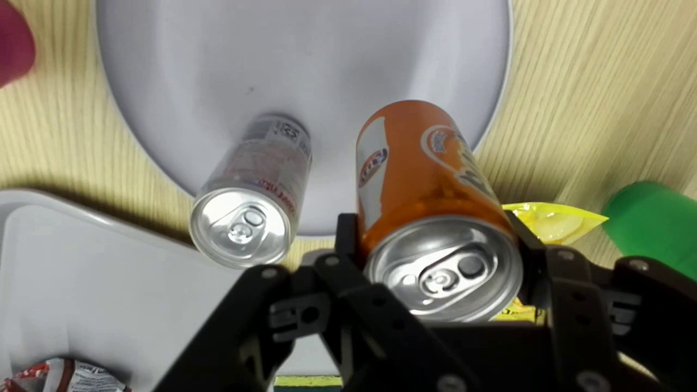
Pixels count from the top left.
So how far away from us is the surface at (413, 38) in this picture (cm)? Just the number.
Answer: 25.9
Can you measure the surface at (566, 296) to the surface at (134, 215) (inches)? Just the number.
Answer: 12.8
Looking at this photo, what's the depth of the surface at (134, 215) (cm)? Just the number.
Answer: 32.7
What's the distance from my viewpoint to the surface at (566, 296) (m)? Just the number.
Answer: 0.098
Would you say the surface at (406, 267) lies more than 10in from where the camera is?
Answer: Nope
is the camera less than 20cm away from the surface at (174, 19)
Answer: Nope
